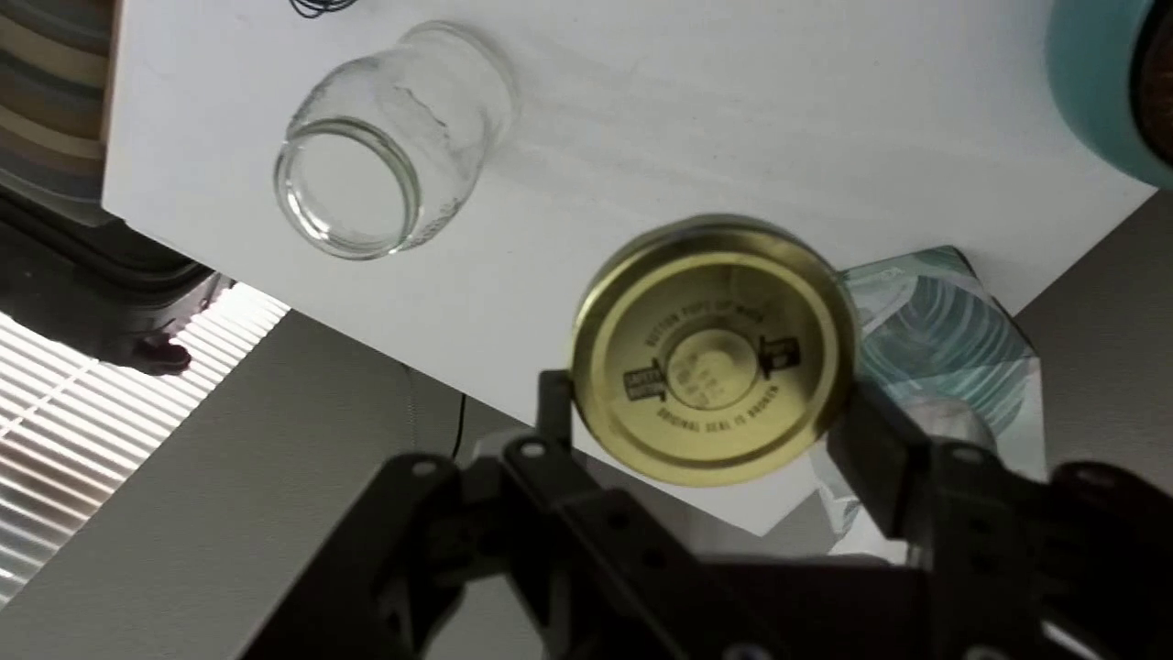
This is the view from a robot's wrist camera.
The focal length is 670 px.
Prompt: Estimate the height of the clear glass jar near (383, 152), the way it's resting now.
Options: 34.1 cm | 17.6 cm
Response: 17.6 cm

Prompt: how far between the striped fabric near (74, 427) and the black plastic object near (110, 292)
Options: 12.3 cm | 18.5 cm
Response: 18.5 cm

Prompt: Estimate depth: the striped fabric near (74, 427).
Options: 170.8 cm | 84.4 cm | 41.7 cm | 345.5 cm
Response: 84.4 cm

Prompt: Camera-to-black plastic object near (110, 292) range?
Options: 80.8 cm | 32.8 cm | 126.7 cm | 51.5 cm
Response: 80.8 cm

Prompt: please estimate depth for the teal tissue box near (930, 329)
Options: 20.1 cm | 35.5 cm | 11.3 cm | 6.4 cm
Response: 35.5 cm

